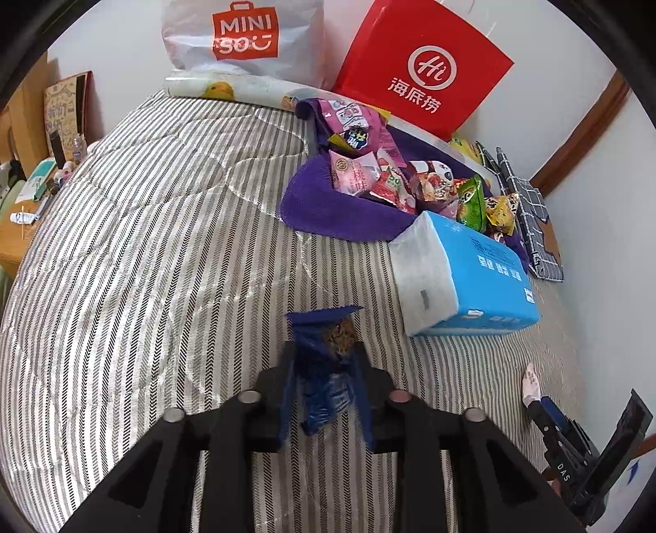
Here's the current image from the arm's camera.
Operator: From the camera, how far is the purple towel at column 328, row 209?
Robot: 7.0 in
Operator: From the camera, how far is the blue tissue pack at column 484, row 270?
Robot: 6.4 in
Operator: From the camera, how far is the blue snack packet at column 320, row 393?
Robot: 4.7 in
Operator: From the camera, how far is the surface at column 399, row 413?
Robot: 2.7 in
